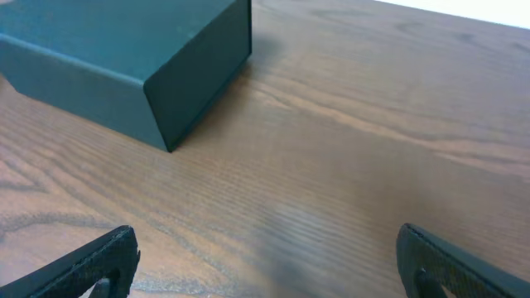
Needed: the hand-frame displacement taking the fingertips to the container at 108,57. (in millimeters) Just the number. Count right and up and forward as positive. [-120, 49, 144]
